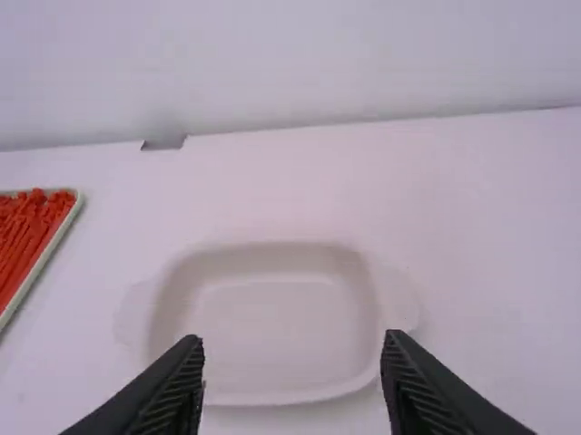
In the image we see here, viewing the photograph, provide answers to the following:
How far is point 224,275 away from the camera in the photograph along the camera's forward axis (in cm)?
34.6

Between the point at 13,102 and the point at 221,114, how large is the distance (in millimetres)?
319

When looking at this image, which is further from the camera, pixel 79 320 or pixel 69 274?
pixel 69 274

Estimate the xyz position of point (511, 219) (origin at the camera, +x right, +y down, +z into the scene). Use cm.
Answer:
(22.9, -0.2, 36.9)

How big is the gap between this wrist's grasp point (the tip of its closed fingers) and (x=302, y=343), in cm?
21.3

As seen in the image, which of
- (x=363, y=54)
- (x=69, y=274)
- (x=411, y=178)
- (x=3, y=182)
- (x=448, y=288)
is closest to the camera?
(x=448, y=288)

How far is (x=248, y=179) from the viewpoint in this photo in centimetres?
45.8

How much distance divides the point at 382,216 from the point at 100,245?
32.0 cm

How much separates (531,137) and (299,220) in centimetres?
33.0

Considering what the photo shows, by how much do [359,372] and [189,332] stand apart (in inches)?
5.87

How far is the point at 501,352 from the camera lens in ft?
0.910

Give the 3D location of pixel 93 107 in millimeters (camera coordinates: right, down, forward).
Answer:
(-304, -175, 539)

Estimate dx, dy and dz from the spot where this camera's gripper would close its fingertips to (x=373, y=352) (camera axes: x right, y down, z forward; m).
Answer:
(0.059, 0.060, 0.163)

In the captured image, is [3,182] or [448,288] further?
[3,182]

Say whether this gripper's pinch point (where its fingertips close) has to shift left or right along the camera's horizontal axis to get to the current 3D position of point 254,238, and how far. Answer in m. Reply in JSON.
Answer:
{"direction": "left", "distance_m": 0.036}

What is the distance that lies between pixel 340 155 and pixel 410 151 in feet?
0.297

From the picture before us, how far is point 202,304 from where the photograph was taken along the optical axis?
333mm

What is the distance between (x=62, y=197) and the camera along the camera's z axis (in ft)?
1.498

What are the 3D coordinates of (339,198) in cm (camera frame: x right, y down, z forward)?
(5.5, -2.8, 41.8)

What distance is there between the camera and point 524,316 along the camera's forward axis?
0.296m

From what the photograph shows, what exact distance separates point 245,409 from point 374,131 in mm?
389

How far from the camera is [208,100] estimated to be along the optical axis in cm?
52.6

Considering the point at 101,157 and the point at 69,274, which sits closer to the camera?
the point at 69,274

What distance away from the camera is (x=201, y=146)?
0.523m

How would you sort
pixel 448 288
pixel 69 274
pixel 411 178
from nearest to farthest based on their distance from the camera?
pixel 448 288 → pixel 69 274 → pixel 411 178

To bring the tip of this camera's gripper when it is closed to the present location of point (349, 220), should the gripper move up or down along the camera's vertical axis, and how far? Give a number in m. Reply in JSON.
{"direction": "up", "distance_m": 0.036}

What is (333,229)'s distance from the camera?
385 millimetres
